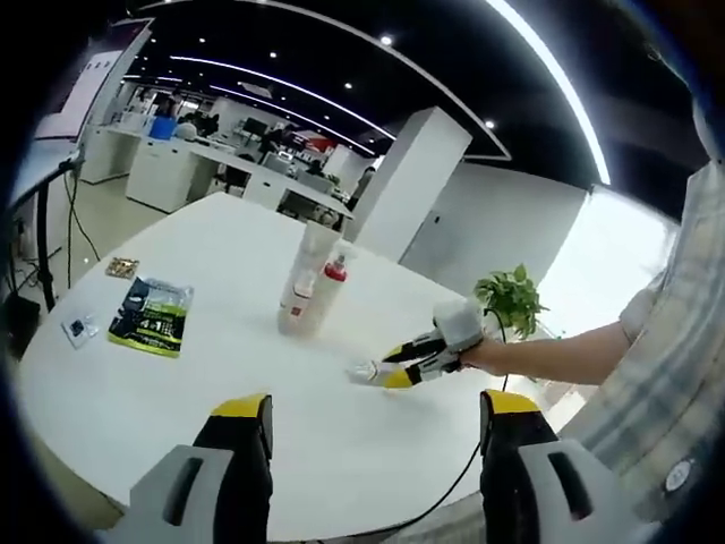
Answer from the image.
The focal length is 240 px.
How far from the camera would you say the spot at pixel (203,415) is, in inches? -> Approx. 7.1 inches.
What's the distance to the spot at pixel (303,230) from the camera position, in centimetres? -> Approx. 99.2 centimetres.
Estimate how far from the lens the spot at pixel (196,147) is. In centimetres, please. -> Approx. 179.7 centimetres.
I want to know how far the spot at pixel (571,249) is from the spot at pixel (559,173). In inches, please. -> Approx. 41.3 inches.
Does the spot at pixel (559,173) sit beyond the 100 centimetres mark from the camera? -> Yes.
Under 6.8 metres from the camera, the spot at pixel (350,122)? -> Yes.
